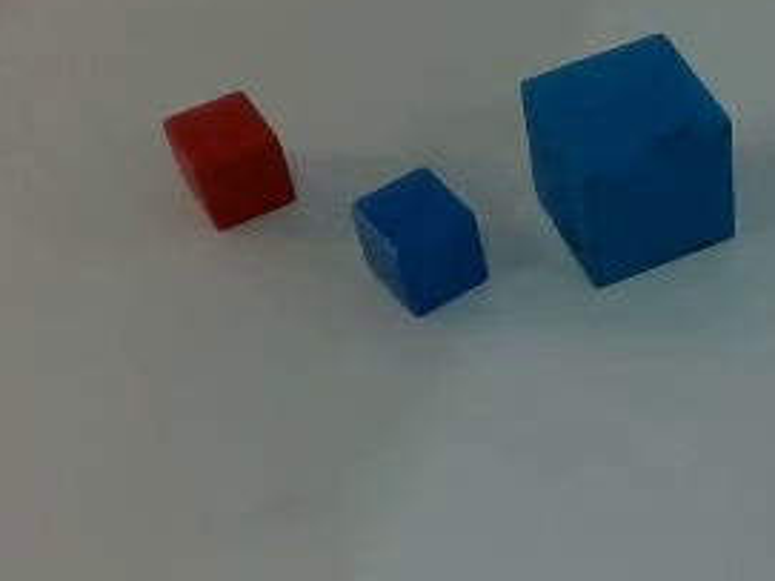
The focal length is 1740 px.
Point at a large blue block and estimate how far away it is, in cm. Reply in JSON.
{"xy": [624, 161], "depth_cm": 51.3}
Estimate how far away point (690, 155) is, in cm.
52.4
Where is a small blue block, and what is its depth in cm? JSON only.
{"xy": [421, 241], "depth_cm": 52.7}
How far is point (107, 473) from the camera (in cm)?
51.0
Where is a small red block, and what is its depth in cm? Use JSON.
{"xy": [233, 161], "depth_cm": 55.9}
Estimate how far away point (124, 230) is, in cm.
57.8
